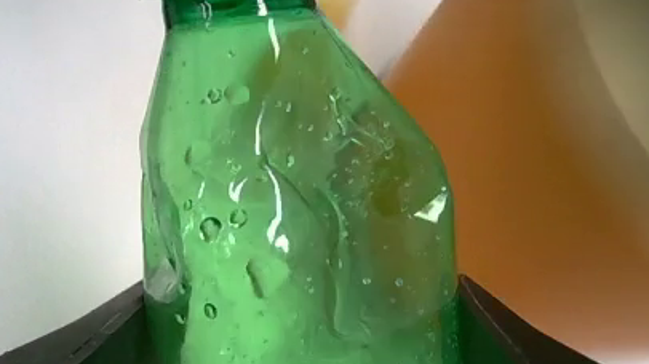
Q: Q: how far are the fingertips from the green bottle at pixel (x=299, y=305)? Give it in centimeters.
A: The green bottle at pixel (x=299, y=305) is 5.0 cm away.
